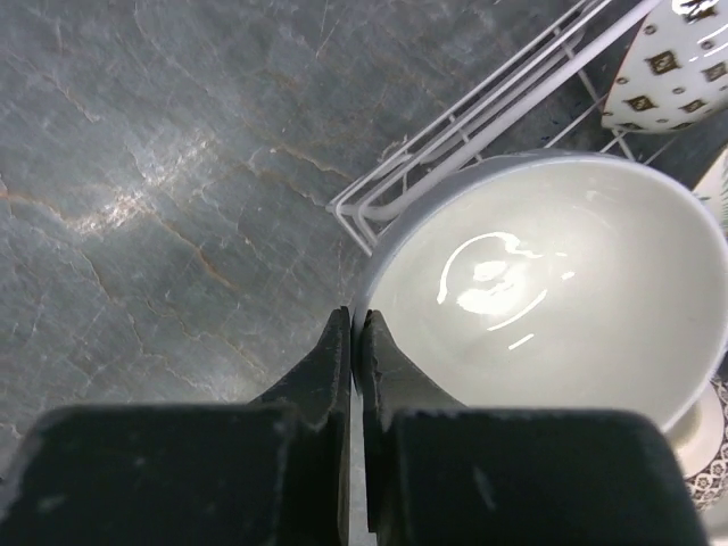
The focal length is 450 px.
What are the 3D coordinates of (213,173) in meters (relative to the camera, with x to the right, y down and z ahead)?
(-0.092, -0.062, 0.270)

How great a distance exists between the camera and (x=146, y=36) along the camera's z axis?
0.824 feet

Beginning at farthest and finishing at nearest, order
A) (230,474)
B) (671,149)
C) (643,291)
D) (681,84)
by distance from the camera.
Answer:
(671,149) → (681,84) → (643,291) → (230,474)

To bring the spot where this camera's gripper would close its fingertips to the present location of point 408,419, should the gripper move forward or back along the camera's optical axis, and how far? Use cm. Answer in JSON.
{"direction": "back", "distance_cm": 11.5}

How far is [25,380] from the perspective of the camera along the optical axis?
0.872ft

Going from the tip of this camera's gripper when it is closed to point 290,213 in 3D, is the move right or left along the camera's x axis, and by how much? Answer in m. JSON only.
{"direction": "left", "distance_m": 0.045}

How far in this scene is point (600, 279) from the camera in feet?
0.537

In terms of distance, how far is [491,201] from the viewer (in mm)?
147

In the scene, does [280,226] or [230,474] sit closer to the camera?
[230,474]

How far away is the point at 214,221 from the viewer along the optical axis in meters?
0.275

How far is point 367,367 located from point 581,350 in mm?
113

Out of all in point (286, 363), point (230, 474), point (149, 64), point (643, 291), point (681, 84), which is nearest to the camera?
point (230, 474)

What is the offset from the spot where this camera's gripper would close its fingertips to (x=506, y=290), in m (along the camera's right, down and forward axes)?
(0.058, -0.010, 0.025)

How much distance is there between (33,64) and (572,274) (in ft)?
0.967

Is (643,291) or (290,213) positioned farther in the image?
(290,213)

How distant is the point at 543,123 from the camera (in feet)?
1.021

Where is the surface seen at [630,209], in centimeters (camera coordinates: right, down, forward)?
(8.4, -2.0, 13.9)

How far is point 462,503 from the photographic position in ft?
0.099

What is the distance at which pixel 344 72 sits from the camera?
278mm

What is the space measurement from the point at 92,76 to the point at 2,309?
14.5 cm

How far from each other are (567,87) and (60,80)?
31.9 centimetres

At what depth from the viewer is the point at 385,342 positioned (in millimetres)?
110

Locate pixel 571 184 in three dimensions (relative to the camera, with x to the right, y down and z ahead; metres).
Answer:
(0.065, -0.028, 0.137)

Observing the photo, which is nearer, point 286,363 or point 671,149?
point 286,363

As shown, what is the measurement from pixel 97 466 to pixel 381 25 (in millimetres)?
302

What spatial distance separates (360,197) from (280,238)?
0.058 m

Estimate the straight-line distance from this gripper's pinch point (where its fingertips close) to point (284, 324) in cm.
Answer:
15.5
